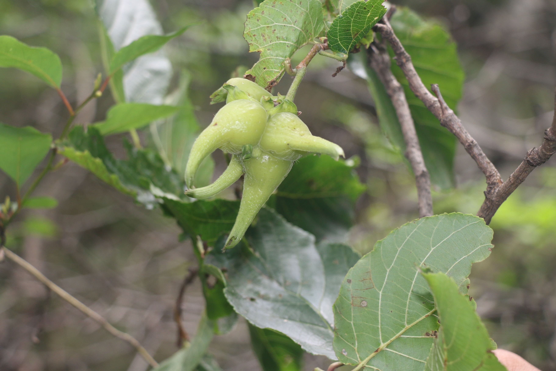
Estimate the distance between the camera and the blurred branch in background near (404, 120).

17.0 cm.

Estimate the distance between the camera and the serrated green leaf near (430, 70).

19.7 cm.

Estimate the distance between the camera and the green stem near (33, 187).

19.8 cm.

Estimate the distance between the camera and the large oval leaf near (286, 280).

16.9 cm.

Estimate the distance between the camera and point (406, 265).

13.0 cm.

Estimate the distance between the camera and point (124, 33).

21.7 cm.

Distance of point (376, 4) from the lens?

12.6 cm.

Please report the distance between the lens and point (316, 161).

19.3 cm.

